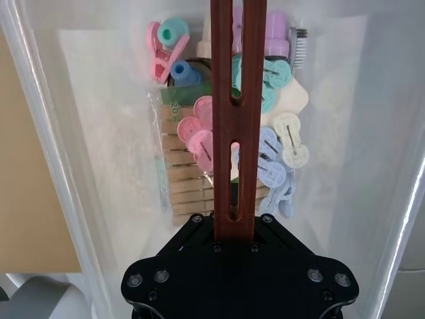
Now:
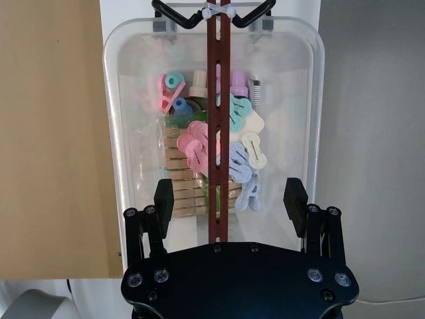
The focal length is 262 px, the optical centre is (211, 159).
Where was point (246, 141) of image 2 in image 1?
[279, 126]
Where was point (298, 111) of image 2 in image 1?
[363, 78]
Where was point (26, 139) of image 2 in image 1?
out of view
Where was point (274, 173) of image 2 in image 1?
[317, 167]
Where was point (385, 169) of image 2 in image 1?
out of view
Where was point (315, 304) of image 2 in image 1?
on the gripper
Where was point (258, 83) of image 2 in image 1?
[304, 34]
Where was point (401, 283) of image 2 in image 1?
out of view
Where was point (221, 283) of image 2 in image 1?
on the gripper
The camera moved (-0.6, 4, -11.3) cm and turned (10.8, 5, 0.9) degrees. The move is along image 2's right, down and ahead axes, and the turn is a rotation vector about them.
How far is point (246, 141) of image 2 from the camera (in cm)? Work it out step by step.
In image 1: (279, 126)
Lens distortion: small
Corrected for the turn = (279, 126) rotated by (-10.8, -5, -0.9) degrees = (255, 175)
Parallax in y = 175 - 141 = 34 px
Pixels from centre = 175 - 159 = 16 px
Depth = (focal length · move down - pixels from centre · move ahead) / parallax = (262 · 4 - 16 · (-11.3)) / 34 = (1048 - (-180.8)) / 34 = 1228.8 / 34 = 36.1 cm
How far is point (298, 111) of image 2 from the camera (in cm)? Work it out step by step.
In image 1: (363, 78)
Lens distortion: small
Corrected for the turn = (363, 78) rotated by (-10.8, -5, -0.9) degrees = (328, 130)
Parallax in x = 328 - 298 = 30 px
Pixels from centre = 328 - 211 = 117 px
Depth = (focal length · move right - pixels from centre · move ahead) / parallax = (262 · (-0.6) - 117 · (-11.3)) / 30 = (-157.2 - (-1322.1)) / 30 = 1164.9 / 30 = 38.8 cm
